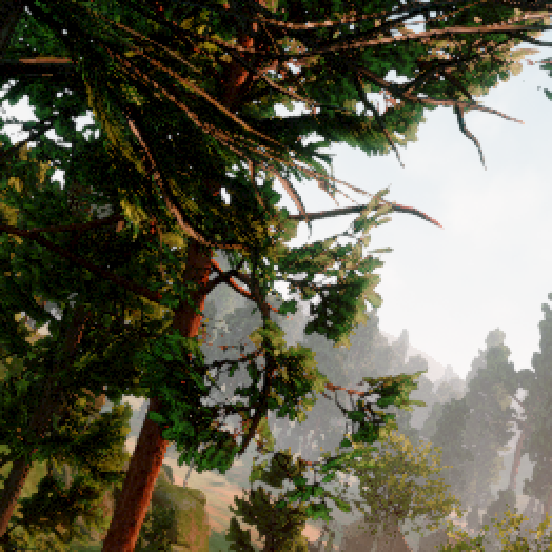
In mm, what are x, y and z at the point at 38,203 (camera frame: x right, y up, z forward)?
(-6787, 2056, 18298)

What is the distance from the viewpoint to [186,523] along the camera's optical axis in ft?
177

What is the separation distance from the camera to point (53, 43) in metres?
11.8

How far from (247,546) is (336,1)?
3761cm

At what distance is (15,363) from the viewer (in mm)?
43441

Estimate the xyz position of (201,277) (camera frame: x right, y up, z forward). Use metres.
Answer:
(-1.51, -0.04, 12.77)

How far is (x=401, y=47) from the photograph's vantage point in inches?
452

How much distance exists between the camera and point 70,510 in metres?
19.0

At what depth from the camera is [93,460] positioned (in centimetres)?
1677

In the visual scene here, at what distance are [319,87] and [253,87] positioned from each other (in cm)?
376

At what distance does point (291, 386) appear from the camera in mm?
9312

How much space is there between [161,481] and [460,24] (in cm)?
5165

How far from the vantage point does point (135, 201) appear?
7.55 metres

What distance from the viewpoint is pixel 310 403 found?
902cm

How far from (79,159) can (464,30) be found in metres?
11.3

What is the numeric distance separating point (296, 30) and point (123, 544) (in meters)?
10.2

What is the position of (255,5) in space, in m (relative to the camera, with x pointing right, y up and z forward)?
(-0.21, 2.10, 5.45)
